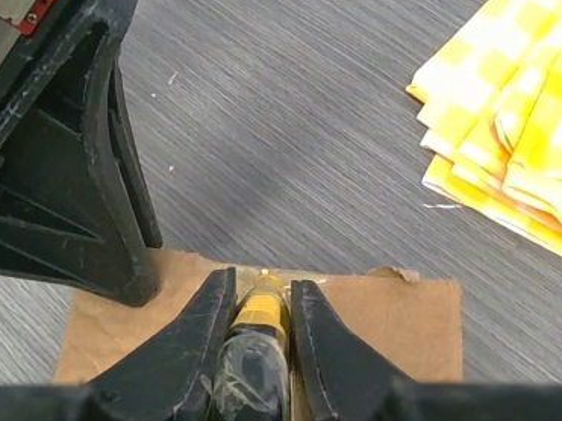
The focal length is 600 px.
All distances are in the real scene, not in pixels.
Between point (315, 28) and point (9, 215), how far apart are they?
0.278m

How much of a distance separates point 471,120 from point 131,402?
0.319 metres

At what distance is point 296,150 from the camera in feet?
1.174

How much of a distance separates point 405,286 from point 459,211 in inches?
5.23

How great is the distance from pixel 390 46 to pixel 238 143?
12.2cm

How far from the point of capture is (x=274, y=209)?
1.118ft

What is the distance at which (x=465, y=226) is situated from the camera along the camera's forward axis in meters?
0.334

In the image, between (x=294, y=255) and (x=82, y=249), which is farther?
(x=294, y=255)

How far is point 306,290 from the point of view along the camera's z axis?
5.21 inches

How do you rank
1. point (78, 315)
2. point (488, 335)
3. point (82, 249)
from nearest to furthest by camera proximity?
point (82, 249) < point (78, 315) < point (488, 335)

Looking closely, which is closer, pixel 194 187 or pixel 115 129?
pixel 115 129

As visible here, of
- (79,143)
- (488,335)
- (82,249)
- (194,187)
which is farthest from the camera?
(194,187)

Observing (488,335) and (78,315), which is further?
(488,335)

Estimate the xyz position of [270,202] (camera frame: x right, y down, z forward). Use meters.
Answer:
(-0.006, -0.005, 0.343)

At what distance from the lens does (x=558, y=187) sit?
12.60 inches

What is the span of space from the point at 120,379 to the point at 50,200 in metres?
0.109

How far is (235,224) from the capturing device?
0.337 metres

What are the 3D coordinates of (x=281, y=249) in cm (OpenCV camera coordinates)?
(0.0, 2.2, 33.0)

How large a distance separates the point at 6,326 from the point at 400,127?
0.252 metres

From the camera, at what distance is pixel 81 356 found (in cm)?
21.4

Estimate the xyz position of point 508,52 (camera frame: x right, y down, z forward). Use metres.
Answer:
(0.142, -0.099, 0.375)

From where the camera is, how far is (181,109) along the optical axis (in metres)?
0.372

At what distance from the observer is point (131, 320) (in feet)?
0.716
